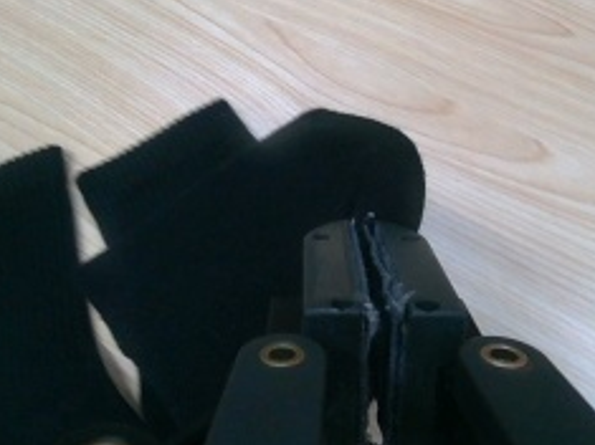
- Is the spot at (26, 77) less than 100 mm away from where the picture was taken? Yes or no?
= no
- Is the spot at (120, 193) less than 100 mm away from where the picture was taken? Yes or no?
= no
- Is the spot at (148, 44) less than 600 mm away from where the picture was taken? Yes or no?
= yes
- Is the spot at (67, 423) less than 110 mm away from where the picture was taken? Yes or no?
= no
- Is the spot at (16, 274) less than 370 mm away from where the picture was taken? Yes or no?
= yes
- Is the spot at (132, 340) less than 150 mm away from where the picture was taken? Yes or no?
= no
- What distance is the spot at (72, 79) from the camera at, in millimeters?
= 261
